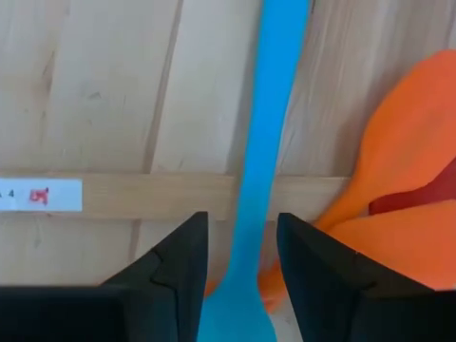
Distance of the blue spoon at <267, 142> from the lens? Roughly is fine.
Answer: Around 13 cm
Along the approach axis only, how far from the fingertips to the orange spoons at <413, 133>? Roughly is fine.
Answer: Around 2 cm
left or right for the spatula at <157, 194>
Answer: Left
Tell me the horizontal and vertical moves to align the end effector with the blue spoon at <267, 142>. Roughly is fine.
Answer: Right by 1 cm / up by 2 cm
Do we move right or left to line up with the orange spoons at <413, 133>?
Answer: Right
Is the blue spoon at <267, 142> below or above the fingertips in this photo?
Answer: Above
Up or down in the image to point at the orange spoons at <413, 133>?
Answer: Up
